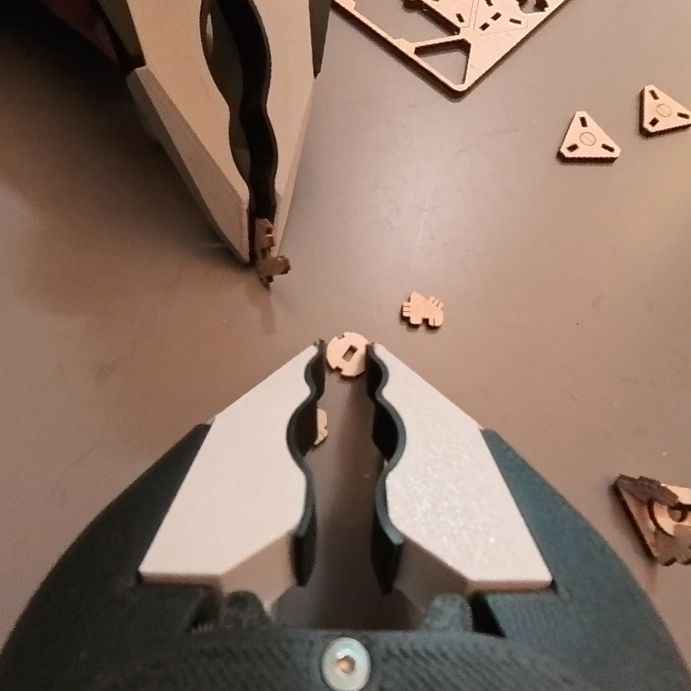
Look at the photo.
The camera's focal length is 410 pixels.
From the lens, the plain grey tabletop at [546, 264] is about 180 millimeters away.
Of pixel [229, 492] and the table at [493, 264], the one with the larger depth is the table at [493, 264].
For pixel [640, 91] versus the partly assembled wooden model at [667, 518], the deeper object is pixel [640, 91].
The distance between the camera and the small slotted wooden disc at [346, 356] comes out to 159 millimeters.
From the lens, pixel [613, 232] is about 189 millimeters away.
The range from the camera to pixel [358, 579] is 130 millimeters.
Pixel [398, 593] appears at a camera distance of 130 millimeters.
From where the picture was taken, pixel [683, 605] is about 135 millimeters away.
